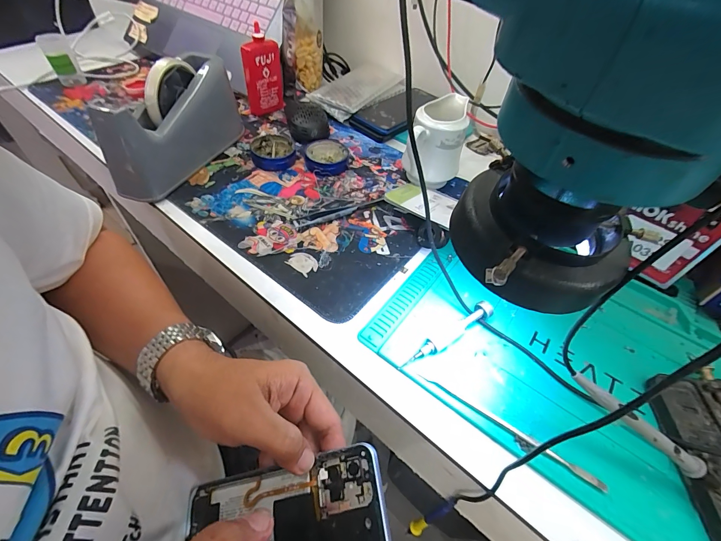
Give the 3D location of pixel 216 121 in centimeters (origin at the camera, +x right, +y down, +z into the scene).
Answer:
(-21.9, -22.6, 51.1)

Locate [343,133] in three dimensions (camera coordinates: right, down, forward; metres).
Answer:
(-0.027, -0.223, 0.547)

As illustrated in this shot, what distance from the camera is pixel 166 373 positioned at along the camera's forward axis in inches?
10.13

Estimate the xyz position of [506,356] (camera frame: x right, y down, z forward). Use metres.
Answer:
(0.138, 0.082, 0.319)

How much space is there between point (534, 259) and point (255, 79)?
517 millimetres

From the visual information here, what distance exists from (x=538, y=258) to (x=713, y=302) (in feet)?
1.105

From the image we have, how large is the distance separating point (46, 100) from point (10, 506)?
2.083 ft

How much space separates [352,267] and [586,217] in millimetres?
241

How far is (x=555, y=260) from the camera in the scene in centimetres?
16.9

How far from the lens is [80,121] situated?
509 mm

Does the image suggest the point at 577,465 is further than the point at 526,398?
No

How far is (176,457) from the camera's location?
27.3 cm

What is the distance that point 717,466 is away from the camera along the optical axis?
0.261 m

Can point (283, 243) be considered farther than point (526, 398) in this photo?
Yes

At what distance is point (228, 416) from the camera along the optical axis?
211 mm

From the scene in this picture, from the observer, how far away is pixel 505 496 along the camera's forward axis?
9.70 inches

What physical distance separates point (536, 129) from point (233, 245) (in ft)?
1.067

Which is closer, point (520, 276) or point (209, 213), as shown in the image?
point (520, 276)

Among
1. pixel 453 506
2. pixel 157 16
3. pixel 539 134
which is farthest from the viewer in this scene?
pixel 157 16

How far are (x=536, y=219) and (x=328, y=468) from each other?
205 mm

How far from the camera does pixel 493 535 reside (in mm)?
310

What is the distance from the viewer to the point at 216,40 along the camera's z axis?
1.997ft

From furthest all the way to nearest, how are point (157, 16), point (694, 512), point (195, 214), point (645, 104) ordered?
point (157, 16) → point (195, 214) → point (694, 512) → point (645, 104)
